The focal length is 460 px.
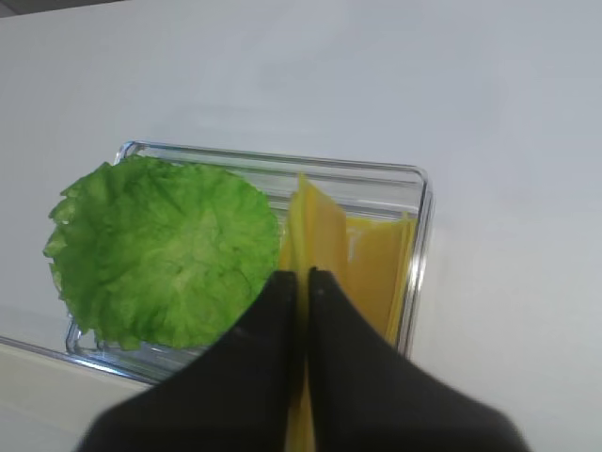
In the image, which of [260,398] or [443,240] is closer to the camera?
[260,398]

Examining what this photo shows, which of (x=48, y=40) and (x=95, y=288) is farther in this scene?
(x=48, y=40)

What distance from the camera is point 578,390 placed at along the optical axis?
238mm

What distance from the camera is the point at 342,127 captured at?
1.056 ft

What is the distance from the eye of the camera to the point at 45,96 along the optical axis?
0.442 metres

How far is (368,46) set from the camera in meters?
0.333

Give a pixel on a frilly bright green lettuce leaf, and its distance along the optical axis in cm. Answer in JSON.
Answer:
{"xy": [161, 249], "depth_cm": 29.5}

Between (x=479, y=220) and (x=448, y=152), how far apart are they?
4.8cm

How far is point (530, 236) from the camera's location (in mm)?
263

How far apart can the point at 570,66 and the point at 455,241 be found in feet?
0.416

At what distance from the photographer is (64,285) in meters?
0.255

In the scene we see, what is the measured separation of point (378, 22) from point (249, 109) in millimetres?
114

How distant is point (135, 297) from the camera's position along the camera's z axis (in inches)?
11.23

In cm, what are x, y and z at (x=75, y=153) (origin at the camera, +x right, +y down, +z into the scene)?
(-20.0, -5.1, 40.7)

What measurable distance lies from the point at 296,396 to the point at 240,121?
27.0 centimetres

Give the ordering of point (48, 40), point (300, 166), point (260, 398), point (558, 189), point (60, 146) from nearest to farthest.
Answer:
point (260, 398), point (558, 189), point (300, 166), point (60, 146), point (48, 40)

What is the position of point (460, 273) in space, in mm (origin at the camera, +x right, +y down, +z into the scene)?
(92, 36, 271)

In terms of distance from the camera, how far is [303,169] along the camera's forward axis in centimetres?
32.1
